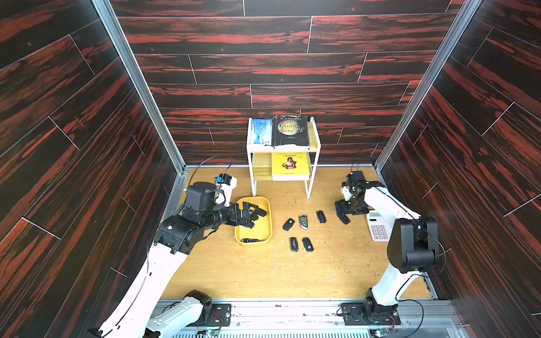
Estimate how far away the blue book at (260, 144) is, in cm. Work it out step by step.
Opposite edges: (250, 144), (271, 145)
Physical size ≈ 8.3 cm
Size in the image = √((271 - 250)² + (145 - 144)²) = 21 px
Focal length ≈ 210 px
Distance = focal length · physical size / size in the image = 210 · 8.3 / 21 = 83.0 cm
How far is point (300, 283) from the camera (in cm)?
82.8
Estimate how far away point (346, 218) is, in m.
0.994
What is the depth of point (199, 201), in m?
0.472
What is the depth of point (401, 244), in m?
0.490
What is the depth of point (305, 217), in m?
1.007
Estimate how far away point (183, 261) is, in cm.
45.5
